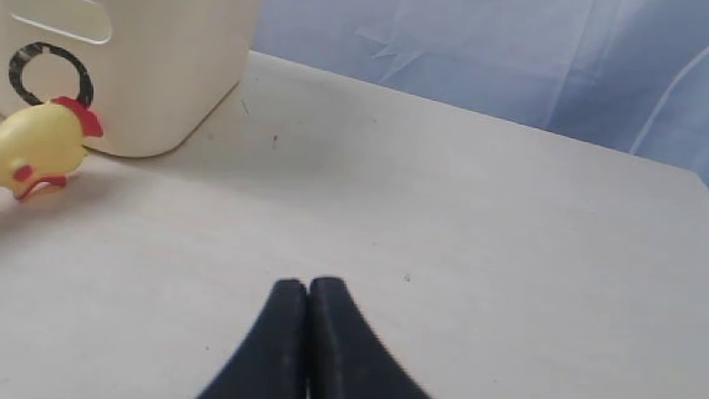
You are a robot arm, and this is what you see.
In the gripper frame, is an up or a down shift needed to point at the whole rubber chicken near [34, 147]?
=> down
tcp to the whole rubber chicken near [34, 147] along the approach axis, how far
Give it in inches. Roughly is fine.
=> 10 inches
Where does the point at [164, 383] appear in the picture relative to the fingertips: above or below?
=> below
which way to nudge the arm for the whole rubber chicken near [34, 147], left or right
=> left
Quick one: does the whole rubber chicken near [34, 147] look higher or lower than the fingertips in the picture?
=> higher
